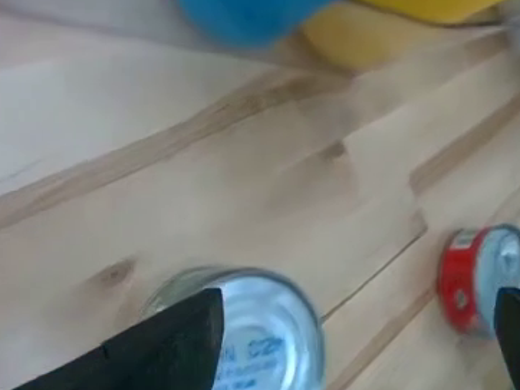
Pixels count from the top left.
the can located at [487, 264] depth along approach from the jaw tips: 20.0 cm.
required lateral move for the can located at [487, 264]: Right.
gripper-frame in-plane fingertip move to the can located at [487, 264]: Right by 10.5 cm, then down by 8.2 cm.
